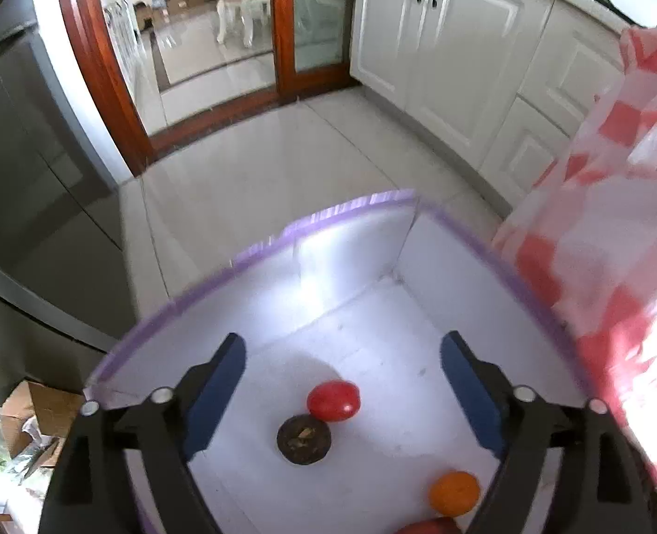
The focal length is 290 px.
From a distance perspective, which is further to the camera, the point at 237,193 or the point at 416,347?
the point at 237,193

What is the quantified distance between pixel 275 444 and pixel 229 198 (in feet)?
2.88

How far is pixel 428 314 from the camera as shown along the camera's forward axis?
241 mm

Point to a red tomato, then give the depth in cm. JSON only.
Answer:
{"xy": [334, 400], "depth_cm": 19.3}

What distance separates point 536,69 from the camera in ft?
1.46

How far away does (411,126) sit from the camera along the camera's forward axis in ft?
3.42

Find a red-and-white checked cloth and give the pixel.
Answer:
(625,216)

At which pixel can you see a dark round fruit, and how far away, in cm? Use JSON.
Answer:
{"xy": [304, 440], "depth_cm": 18.2}

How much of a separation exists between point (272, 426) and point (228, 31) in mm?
2596

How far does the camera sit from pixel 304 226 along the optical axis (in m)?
0.15

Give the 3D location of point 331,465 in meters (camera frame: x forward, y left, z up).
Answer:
(0.189, 0.000, -0.159)

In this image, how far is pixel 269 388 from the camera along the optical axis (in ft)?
0.72

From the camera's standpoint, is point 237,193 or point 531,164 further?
point 237,193

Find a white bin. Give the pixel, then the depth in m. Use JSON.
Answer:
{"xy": [355, 253], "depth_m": 0.200}

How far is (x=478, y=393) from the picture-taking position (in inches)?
2.91

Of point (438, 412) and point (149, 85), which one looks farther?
point (149, 85)

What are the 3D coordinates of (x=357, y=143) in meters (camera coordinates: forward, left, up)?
(1.050, -0.111, 0.484)

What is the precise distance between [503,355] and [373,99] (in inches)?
51.41

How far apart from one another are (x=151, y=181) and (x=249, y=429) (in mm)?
1134

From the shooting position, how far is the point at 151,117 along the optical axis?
3.905 feet

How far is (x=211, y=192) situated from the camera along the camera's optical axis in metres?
0.94

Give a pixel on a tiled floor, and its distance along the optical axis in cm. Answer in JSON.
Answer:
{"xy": [262, 160], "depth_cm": 100.9}
